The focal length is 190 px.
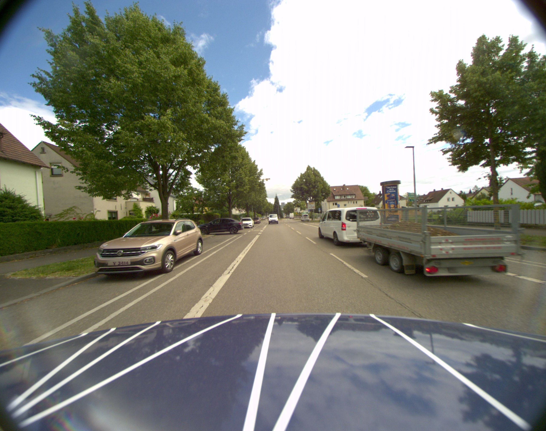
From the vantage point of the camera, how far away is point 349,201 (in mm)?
77017

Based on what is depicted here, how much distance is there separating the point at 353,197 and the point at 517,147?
68354 mm

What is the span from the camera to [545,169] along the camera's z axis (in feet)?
32.0

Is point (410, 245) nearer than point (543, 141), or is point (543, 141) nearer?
point (410, 245)

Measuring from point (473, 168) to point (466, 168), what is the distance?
2.14ft

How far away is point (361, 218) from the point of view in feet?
23.4

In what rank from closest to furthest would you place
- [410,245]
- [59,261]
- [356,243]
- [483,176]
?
[410,245] → [356,243] → [59,261] → [483,176]

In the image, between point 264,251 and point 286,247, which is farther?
point 286,247

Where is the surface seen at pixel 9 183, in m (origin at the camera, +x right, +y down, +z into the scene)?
(-20.66, -2.68, 14.97)

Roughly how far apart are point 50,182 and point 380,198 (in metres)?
89.8

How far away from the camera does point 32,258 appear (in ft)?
25.7

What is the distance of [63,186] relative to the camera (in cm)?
2297

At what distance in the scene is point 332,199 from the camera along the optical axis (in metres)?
74.5

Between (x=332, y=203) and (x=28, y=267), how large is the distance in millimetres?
75182

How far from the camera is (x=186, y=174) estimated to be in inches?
537

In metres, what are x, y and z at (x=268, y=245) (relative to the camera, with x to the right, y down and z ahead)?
(-0.32, 1.59, 10.94)

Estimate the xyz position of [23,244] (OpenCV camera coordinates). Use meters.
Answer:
(-10.08, 1.07, 7.71)

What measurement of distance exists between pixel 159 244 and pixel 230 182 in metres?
22.3

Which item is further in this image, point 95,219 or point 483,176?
point 95,219

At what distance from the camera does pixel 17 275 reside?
5870mm

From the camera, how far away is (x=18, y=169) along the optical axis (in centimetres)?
1559

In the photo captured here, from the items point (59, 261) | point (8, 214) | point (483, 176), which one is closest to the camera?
point (59, 261)

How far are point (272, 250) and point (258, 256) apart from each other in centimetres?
143
